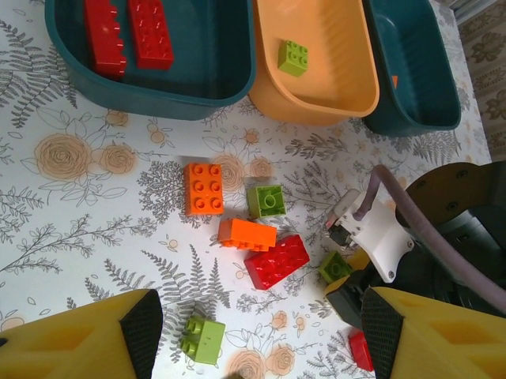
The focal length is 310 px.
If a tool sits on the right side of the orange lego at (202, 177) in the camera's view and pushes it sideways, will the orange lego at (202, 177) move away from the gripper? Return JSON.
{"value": "yes"}
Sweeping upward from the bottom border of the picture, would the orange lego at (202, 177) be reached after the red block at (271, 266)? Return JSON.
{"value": "yes"}
